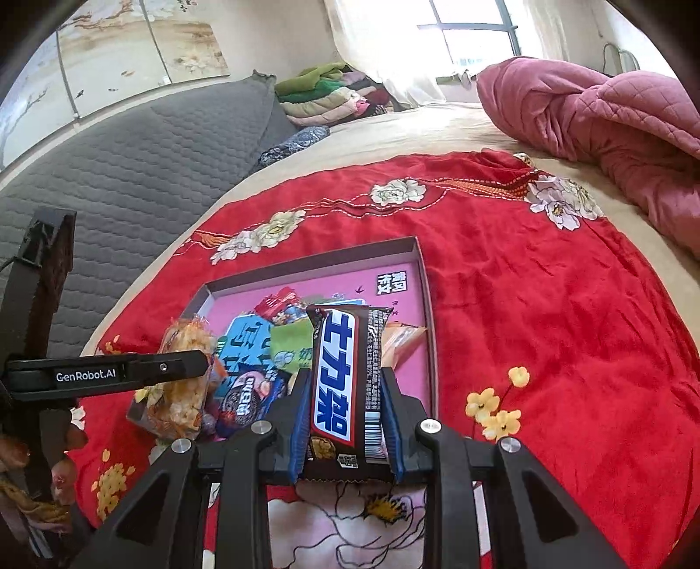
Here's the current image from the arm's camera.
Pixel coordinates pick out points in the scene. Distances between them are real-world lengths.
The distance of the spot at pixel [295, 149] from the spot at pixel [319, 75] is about 843 mm.
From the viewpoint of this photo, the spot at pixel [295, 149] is 1104 mm away.
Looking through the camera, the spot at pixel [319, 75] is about 1313 mm away.
